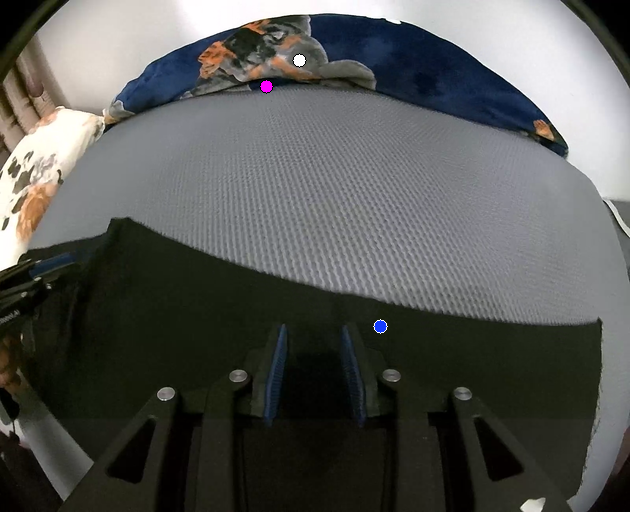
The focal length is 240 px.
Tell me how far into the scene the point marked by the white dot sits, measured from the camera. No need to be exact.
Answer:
Approx. 24 centimetres.
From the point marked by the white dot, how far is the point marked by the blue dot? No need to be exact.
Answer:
Approx. 34 centimetres.
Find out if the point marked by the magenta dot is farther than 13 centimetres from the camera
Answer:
Yes.
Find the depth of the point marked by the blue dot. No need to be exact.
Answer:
Approx. 14 centimetres.
